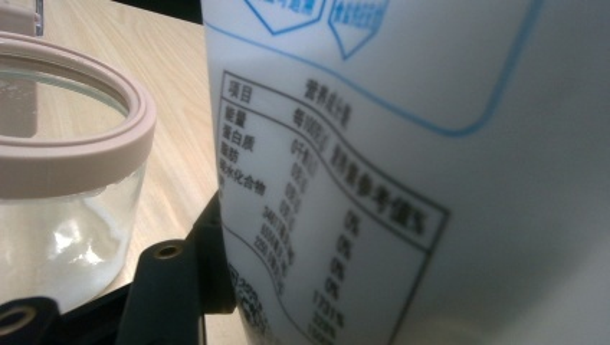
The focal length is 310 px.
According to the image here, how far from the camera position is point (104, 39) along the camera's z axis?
1.144 feet

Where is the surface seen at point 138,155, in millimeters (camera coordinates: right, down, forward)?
(-59, -6, 110)

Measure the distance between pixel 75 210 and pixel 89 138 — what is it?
0.032 m

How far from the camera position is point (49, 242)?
0.110 metres

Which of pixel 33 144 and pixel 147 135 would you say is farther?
pixel 147 135

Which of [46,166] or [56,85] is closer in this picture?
[46,166]

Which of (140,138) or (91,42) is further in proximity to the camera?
(91,42)

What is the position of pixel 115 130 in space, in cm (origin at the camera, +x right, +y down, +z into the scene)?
(-6.1, -1.4, 10.0)

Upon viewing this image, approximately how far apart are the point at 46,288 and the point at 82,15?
37.7 cm

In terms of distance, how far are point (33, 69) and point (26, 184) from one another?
67 mm

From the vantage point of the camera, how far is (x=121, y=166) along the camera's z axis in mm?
103

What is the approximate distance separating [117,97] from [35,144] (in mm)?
52

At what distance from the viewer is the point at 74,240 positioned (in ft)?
0.386

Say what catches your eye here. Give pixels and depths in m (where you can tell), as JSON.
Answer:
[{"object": "jar", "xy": [64, 178], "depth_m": 0.090}, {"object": "pouch", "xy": [403, 178]}]

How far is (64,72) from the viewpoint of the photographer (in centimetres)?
12.7

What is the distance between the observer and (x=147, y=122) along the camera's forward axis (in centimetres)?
11.3

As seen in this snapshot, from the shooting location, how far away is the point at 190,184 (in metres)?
0.233

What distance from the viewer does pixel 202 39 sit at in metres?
0.489
